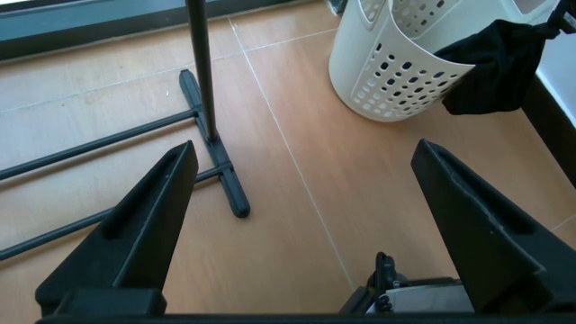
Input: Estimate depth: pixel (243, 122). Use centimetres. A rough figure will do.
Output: 84 cm from the camera.
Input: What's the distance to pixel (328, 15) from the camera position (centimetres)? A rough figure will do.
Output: Close to 101 cm.
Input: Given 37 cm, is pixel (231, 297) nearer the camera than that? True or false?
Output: false
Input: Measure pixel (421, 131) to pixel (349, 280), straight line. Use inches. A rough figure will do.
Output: Roughly 20 in.
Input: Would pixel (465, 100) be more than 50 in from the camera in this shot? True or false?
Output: false
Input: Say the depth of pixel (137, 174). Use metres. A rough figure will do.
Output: Depth: 0.72 m.
